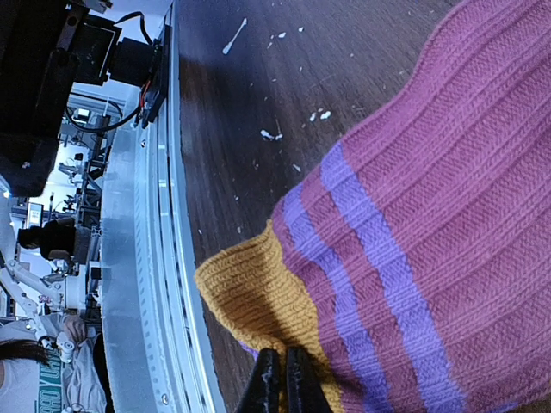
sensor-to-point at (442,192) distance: 60 millimetres
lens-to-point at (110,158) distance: 664 millimetres
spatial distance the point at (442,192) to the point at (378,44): 63 millimetres
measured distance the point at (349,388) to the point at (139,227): 284 millimetres
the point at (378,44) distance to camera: 90 millimetres
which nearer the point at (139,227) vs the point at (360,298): the point at (360,298)
